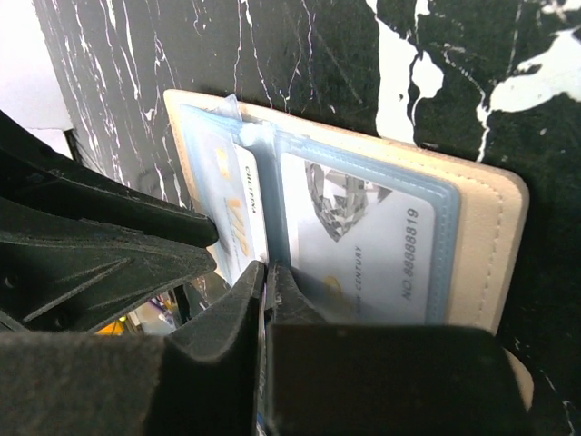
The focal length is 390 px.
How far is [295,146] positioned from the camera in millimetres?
119

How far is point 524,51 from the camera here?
65 millimetres

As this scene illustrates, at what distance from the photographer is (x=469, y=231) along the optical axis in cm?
8.0

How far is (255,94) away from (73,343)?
116 millimetres

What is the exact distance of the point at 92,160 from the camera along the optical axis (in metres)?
0.523

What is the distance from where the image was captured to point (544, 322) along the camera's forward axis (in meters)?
0.078

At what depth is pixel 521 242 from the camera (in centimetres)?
7.6

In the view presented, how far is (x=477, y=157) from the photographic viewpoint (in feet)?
0.256

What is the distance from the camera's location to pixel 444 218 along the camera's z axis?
3.29 inches

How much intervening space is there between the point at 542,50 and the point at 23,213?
16.0 centimetres

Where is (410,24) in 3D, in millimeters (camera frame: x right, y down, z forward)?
(24, -39, 80)

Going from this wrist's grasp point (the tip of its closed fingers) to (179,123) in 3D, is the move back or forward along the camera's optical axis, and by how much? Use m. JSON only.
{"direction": "forward", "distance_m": 0.035}

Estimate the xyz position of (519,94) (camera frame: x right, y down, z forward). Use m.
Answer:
(0.039, -0.021, 0.068)

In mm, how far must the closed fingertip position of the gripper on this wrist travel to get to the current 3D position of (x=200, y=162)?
58

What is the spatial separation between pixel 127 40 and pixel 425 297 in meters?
0.223

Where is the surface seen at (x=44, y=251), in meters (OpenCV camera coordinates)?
(-0.097, 0.013, 0.154)

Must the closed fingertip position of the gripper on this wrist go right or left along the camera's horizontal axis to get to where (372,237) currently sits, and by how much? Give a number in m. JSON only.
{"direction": "right", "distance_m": 0.031}

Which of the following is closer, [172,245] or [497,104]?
[497,104]

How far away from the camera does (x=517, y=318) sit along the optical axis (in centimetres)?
8.3

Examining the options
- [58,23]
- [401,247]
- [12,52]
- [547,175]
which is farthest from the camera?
[12,52]

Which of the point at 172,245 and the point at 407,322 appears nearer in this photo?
the point at 407,322

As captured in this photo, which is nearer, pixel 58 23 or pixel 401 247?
pixel 401 247

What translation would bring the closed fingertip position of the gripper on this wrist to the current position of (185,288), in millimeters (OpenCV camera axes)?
(-86, 45, 207)

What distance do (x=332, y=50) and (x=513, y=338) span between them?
80 millimetres

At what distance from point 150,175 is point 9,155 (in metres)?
0.138

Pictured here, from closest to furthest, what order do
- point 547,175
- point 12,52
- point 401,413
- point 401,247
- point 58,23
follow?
point 401,413 → point 547,175 → point 401,247 → point 58,23 → point 12,52

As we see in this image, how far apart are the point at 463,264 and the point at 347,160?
39mm
